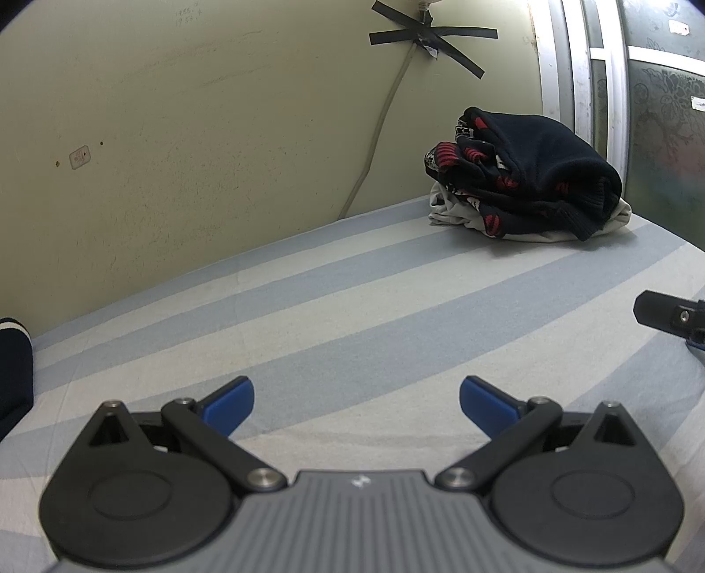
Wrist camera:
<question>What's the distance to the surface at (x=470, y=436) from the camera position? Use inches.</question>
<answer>That's 6.4 inches.</answer>
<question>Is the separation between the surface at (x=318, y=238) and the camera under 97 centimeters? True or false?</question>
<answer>True.</answer>
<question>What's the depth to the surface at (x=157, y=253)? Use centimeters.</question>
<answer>About 39.6 centimeters from the camera.</answer>
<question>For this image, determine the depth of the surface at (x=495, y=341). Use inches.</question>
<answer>8.5 inches, roughly.</answer>
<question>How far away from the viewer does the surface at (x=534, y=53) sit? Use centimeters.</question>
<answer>I'd say 42.1 centimeters.</answer>
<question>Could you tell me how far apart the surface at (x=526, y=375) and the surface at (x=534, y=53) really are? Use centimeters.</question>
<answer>They're about 60.4 centimeters apart.</answer>
